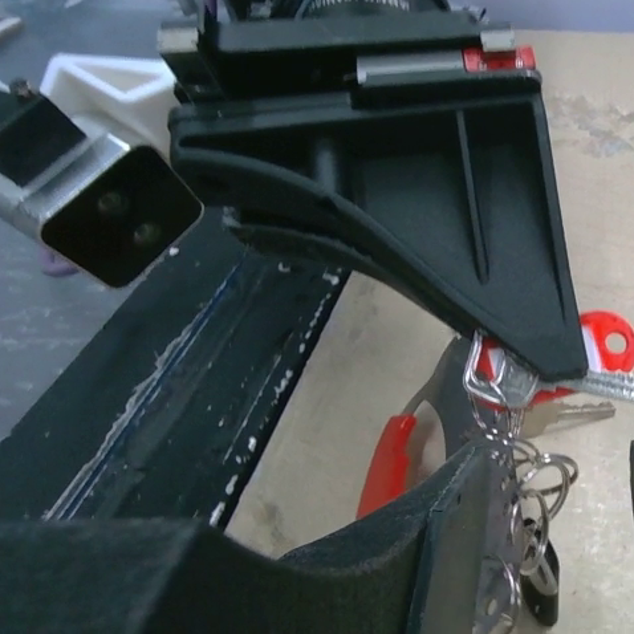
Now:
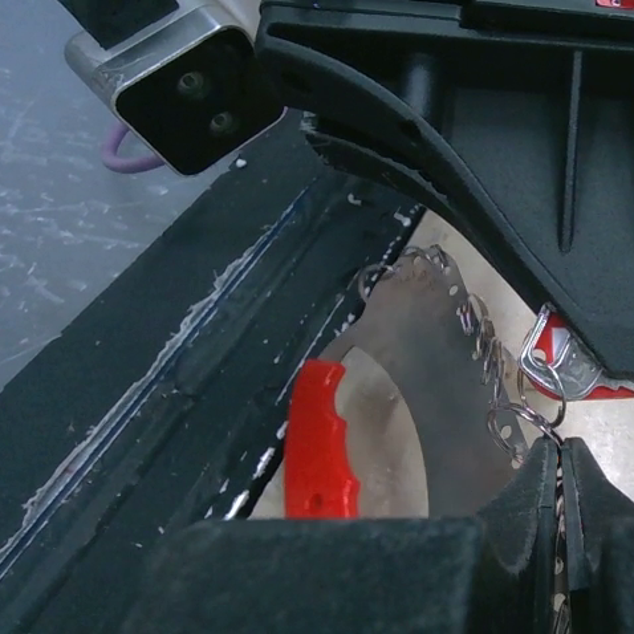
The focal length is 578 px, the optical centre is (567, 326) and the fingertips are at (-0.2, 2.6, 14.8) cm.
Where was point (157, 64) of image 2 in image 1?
[74, 191]
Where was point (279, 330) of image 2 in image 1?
[221, 396]
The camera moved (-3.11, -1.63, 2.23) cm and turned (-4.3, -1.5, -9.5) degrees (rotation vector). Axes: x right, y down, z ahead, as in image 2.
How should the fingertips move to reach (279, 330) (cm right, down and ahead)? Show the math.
In image 1: (221, 396)
Lens distortion: small
Corrected for the turn = (221, 396) rotated by (4.3, 1.5, 9.5) degrees = (239, 296)
Shift in x = 239 − 279 = -40 px
Pixels from centre = 239 − 567 = -328 px
Depth = (focal length × move right − pixels from centre × move ahead) / shift = (578 × (-3.11) − (-328) × 2.23) / (-40) = (-1797.58 − (-731.44)) / (-40) = -1066.14 / (-40) = 26.7 cm
Right of the camera = (x − centre x) × depth / focal length = (279 − 567) × 26.7 / 578 = -13.3 cm
Down from the camera = (y − centre y) × depth / focal length = (330 − 326) × 26.7 / 578 = 0.2 cm
From the fingertips = (right, down, depth) − fingertips = (-13.3, 0.2, 26.7) − (-0.2, 2.6, 14.8) = (-13.1, -2.4, 11.9) cm
If I closed now, would that point be between the fingertips? no
